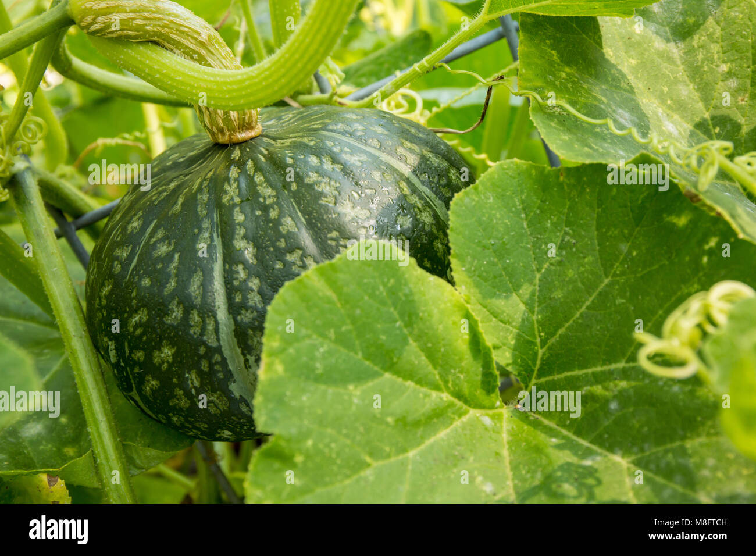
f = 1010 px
* **the dark green pumpkin near (252, 249) depth from viewpoint:** 45 centimetres.
* **the dark green pumpkin near (252, 249) real-world length:** 18 centimetres.
* **object width the hairy stem near (75, 339):** 1 centimetre.
* **the hairy stem near (75, 339) camera distance:** 48 centimetres.
